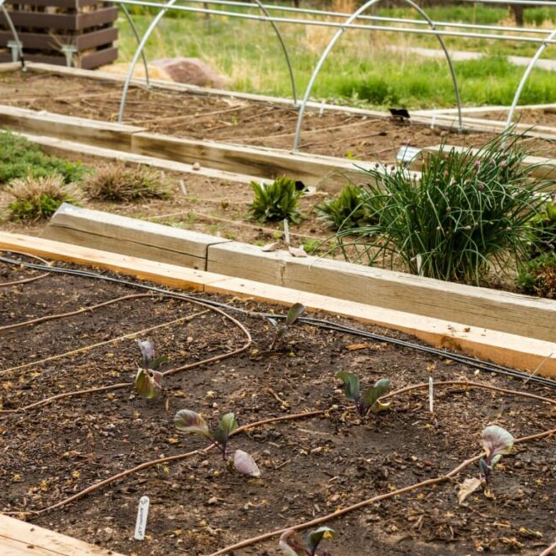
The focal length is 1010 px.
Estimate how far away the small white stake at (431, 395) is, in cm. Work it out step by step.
Edge pixels: (431, 377), (431, 413)
Real size ~ 10.9 cm
Size in pixels = 413 - 377 = 36 px
Distance from the camera = focal length * real size / size in pixels = 1010 * 10.9 / 36 = 305.8 cm
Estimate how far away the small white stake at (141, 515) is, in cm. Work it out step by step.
Edge pixels: (145, 495), (138, 540)
Real size ~ 10.4 cm
Size in pixels = sqrt((145 - 138)**2 + (540 - 495)**2) = 46 px
Distance from the camera = focal length * real size / size in pixels = 1010 * 10.4 / 46 = 228.3 cm
